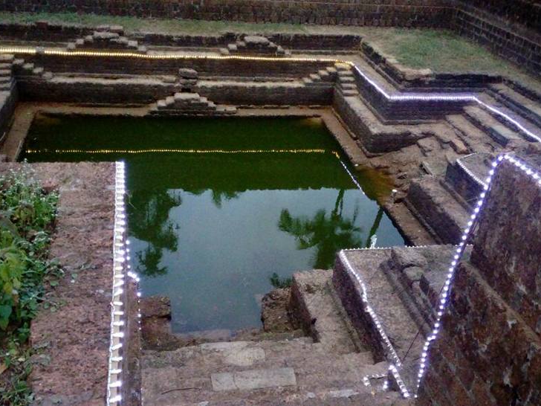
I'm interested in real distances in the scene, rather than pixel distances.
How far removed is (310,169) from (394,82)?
2.38 metres

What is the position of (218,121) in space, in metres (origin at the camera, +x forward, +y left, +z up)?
(9.45, 0.92, 1.46)

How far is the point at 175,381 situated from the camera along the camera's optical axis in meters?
3.54

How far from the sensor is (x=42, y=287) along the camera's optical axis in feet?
7.51

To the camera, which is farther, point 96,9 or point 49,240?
point 96,9

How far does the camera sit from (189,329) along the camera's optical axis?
5148 mm

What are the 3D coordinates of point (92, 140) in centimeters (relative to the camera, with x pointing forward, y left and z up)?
(827, 280, 99)

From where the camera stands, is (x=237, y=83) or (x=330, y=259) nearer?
(x=330, y=259)

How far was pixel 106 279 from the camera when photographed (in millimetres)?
2363

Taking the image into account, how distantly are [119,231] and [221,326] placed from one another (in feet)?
9.08

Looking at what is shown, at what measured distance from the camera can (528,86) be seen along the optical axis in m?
9.09

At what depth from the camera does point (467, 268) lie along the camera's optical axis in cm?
258

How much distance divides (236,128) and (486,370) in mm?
7354

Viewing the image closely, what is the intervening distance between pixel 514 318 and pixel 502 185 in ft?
1.88

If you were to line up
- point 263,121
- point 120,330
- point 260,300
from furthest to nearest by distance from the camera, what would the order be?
point 263,121
point 260,300
point 120,330

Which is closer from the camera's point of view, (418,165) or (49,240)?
(49,240)

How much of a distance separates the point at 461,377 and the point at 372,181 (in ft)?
17.8

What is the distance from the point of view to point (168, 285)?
18.5ft

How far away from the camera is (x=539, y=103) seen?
343 inches

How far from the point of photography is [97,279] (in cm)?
236

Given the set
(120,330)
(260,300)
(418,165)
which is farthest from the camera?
(418,165)

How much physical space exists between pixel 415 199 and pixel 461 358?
4666 millimetres

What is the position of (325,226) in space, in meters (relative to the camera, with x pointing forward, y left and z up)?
(6.90, -0.71, -0.30)
